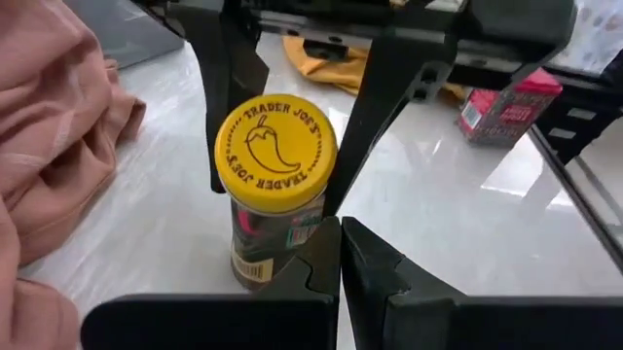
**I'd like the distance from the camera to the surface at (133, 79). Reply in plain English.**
The surface at (133, 79) has a depth from the camera of 32.9 centimetres.

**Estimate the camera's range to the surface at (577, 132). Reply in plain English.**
The depth of the surface at (577, 132) is 56.0 centimetres.

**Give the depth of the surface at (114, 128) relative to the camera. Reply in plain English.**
The camera is separated from the surface at (114, 128) by 24.5 centimetres.

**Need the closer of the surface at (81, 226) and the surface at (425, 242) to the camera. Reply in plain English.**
The surface at (81, 226) and the surface at (425, 242) differ in depth, and the closer of them is the surface at (81, 226).

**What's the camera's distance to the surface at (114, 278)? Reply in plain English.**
From the look of it, the surface at (114, 278) is 18.8 centimetres from the camera.

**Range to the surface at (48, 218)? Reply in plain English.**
From the look of it, the surface at (48, 218) is 18.7 centimetres from the camera.

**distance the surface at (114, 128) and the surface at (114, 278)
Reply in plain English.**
Measured point to point, the surface at (114, 128) and the surface at (114, 278) are 12.0 centimetres apart.

